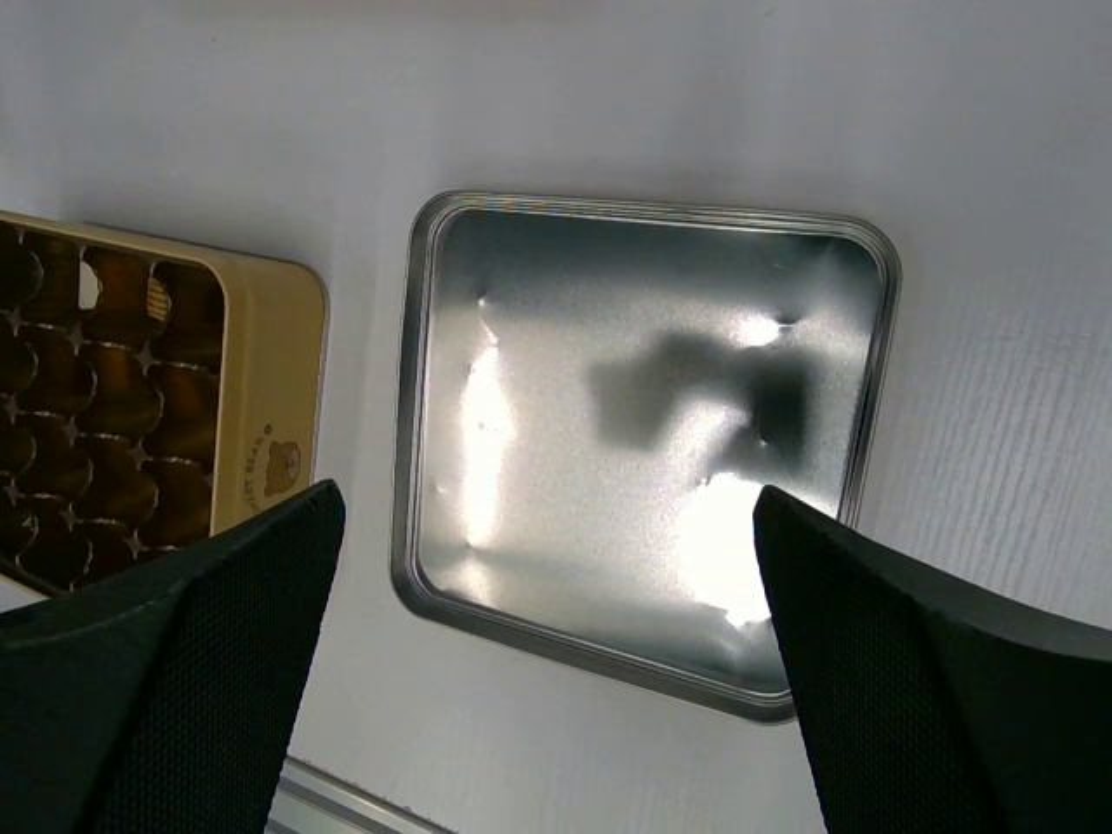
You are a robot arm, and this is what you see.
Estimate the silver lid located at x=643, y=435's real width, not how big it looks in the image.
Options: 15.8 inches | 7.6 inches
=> 7.6 inches
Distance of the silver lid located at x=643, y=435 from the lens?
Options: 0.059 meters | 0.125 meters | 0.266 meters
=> 0.266 meters
